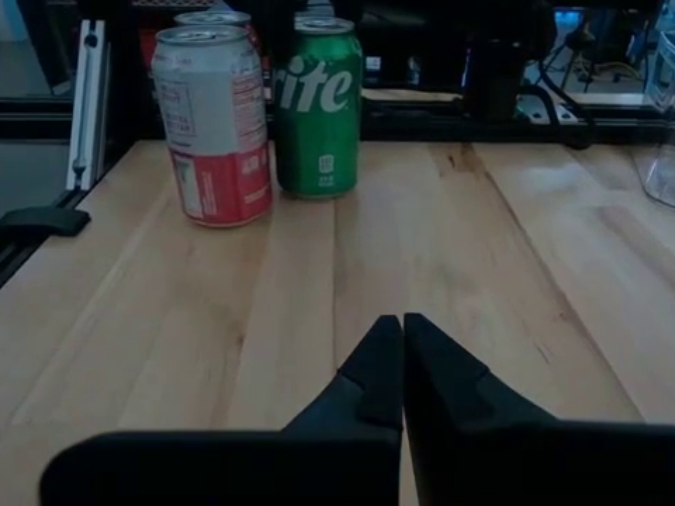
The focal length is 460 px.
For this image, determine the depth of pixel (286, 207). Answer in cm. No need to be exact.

About 35 centimeters

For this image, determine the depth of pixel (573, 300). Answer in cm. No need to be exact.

About 27 centimeters

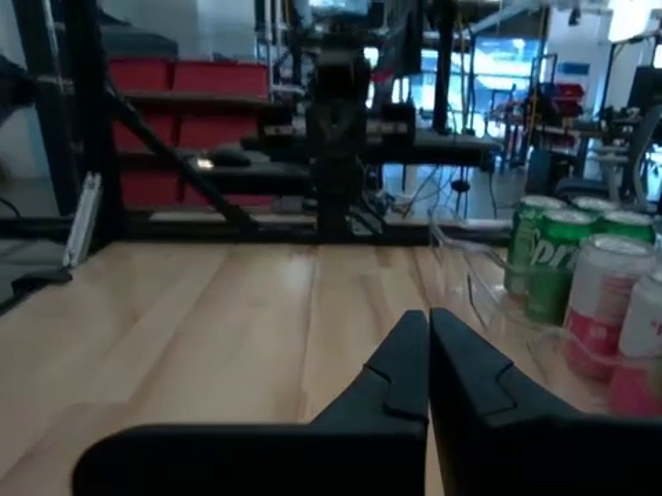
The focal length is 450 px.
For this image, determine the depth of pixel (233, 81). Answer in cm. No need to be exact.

About 258 centimeters

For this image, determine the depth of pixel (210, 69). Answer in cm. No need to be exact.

About 259 centimeters

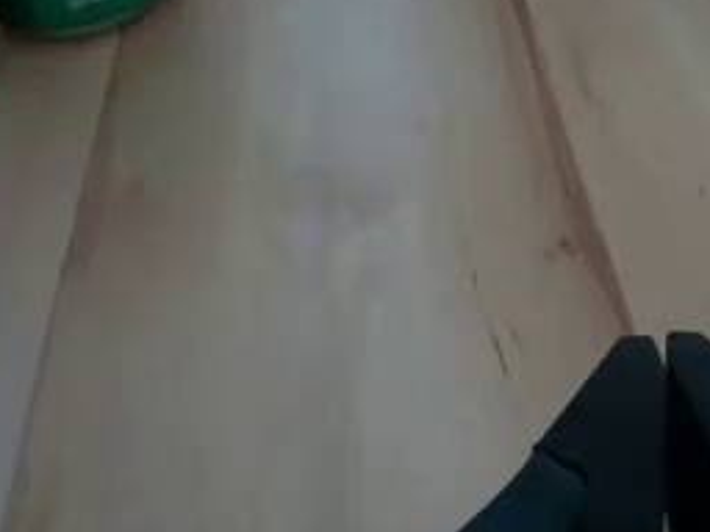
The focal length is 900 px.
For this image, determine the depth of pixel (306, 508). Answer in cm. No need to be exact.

About 19 centimeters

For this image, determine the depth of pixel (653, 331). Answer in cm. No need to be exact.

About 20 centimeters

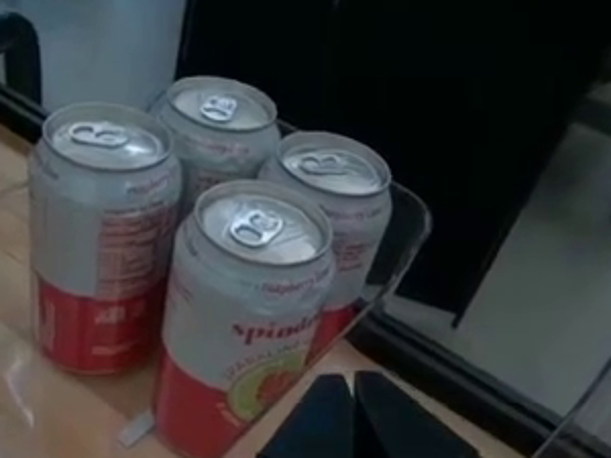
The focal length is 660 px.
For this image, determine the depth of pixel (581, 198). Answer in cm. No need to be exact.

About 246 centimeters

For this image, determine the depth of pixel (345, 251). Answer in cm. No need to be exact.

About 30 centimeters

